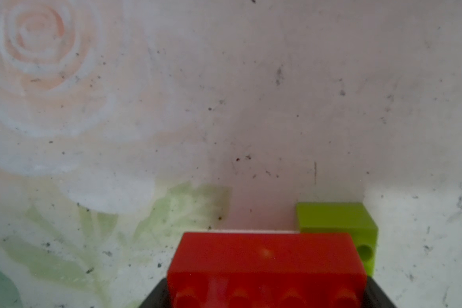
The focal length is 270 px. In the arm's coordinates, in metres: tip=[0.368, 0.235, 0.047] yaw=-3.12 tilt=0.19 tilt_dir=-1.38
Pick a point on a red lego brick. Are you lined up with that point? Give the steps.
Red lego brick: at (266, 271)
Spot straight below the gripper: (268, 288)
Gap right in the picture ~ -0.001 m
Gap up in the picture ~ 0.015 m
Picture right, in the arm's axes = (cos(yaw), sin(yaw)) = (cos(-3.12), sin(-3.12)) = (-1.000, -0.022)
Picture up, in the arm's axes = (-sin(yaw), cos(yaw)) = (0.022, -1.000)
Move = gap right * picture right + gap up * picture up = -0.001 * (-1.000, -0.022) + 0.015 * (0.022, -1.000) = (0.001, -0.015) m
Target = tip + move = (0.368, 0.235) + (0.001, -0.015) = (0.369, 0.220) m
Length of the move = sqrt(0.001**2 + (-0.015)**2) = 0.015 m
Lined up (within 0.02 m)? 0.015 < 0.02, so yes
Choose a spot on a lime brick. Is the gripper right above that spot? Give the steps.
Lime brick: at (336, 222)
Spot straight below the gripper: (268, 288)
Gap right in the picture ~ 0.027 m
Gap up in the picture ~ 0.012 m
Picture right, in the arm's axes = (cos(yaw), sin(yaw)) = (cos(-3.12), sin(-3.12)) = (-1.000, -0.022)
Picture up, in the arm's axes = (-sin(yaw), cos(yaw)) = (0.022, -1.000)
Move = gap right * picture right + gap up * picture up = 0.027 * (-1.000, -0.022) + 0.012 * (0.022, -1.000) = (-0.027, -0.013) m
Target = tip + move = (0.368, 0.235) + (-0.027, -0.013) = (0.341, 0.222) m
Length of the move = sqrt((-0.027)**2 + (-0.013)**2) = 0.030 m
Lined up (within 0.02 m)? 0.030 >= 0.02, so no
